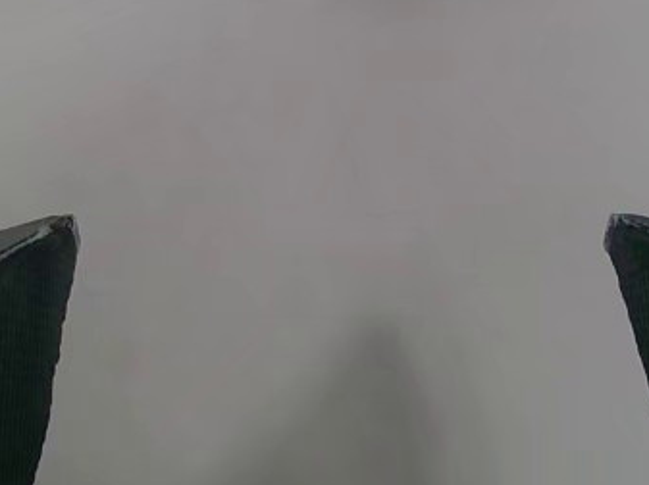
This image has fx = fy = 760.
[request] Taking depth into account, what's the distance between pixel <345, 360> and pixel <41, 274> (millimetres)?
[reply] About 58 millimeters
[request] Estimate the camera's range to pixel <183, 482>. I need it in millimetres.
[reply] About 114 millimeters
[request] hey which is further back, pixel <218, 297> or pixel <41, 274>
[reply] Pixel <218, 297>
[request] Pixel <434, 357> is how far from pixel <218, 297> (millimetres)?
[reply] About 38 millimeters
[request] what depth is pixel <262, 466> at
I need it in millimetres.
[reply] About 118 millimeters
